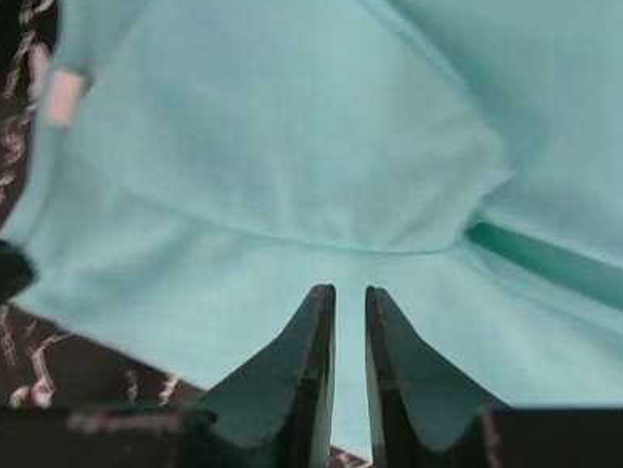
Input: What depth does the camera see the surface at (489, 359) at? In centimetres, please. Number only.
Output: 24.8
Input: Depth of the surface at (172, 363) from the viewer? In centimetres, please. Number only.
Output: 30.0
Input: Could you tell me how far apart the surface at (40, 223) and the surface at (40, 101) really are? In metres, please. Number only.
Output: 0.059
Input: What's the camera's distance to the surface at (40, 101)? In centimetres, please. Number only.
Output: 30.8
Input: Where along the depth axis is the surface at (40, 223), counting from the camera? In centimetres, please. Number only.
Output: 31.6
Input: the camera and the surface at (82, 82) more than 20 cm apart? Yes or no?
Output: Yes.
